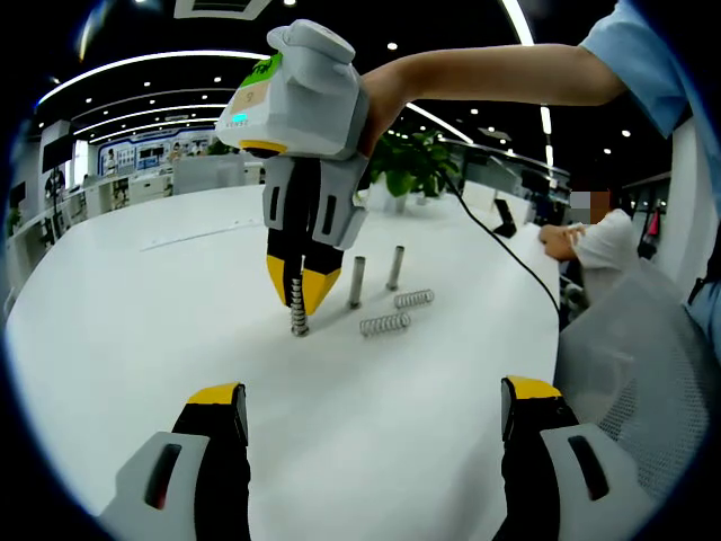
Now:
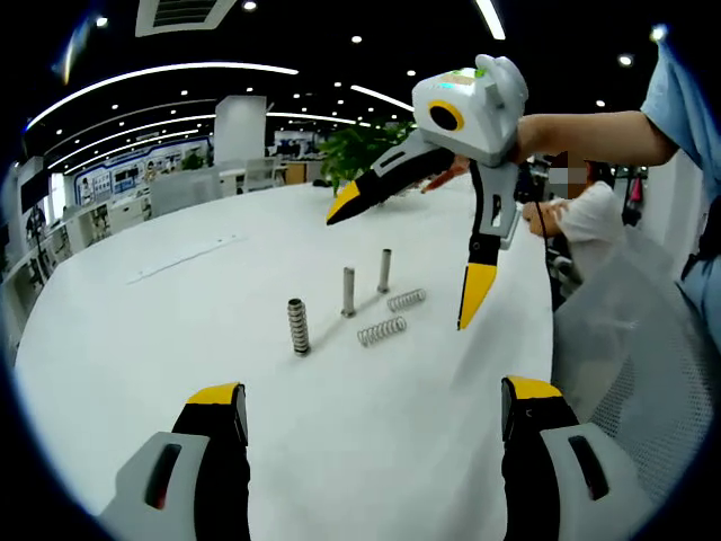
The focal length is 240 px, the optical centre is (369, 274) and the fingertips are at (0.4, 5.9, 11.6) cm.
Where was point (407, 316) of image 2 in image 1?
[412, 314]
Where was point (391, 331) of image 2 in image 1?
[394, 326]
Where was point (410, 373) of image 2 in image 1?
[410, 369]
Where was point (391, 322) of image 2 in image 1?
[395, 317]
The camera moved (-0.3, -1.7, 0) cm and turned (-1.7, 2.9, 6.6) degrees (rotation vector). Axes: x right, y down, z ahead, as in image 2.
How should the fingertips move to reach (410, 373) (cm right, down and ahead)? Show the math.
Same point in image 1: (410, 369)
Lens distortion: too large to triangulate
Depth by eye ≈ 20.3 cm
Right of the camera ≈ 3.7 cm
Down from the camera ≈ 9.0 cm
From the fingertips = (right, down, depth) − fingertips = (3.7, 9.0, 20.3) − (0.4, 5.9, 11.6) = (3.3, 3.1, 8.7) cm
If I closed now, would that point be between the fingertips? no
